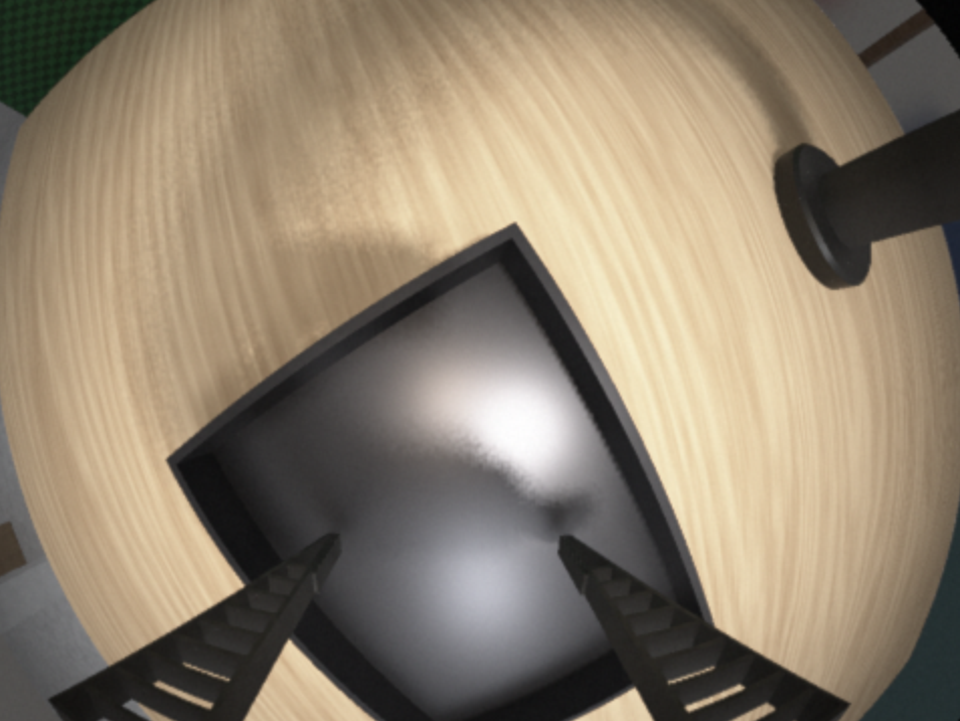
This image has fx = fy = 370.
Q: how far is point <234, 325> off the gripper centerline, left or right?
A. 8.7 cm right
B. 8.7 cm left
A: B
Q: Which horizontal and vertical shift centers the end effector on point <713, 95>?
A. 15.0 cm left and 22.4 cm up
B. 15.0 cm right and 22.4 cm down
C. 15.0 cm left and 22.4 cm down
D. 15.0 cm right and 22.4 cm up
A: D
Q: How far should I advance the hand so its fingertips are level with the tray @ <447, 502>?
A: 0.8 cm
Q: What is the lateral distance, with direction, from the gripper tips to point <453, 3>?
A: 0.1 cm right
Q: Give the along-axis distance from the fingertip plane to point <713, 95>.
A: 1.8 cm
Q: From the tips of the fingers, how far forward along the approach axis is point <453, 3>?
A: 1.7 cm
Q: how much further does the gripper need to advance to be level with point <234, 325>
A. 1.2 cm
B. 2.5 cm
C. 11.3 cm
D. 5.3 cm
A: A
